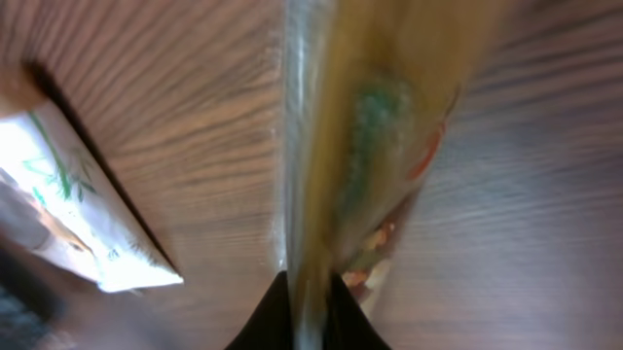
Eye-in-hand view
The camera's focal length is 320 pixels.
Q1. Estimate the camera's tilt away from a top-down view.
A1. 41 degrees.

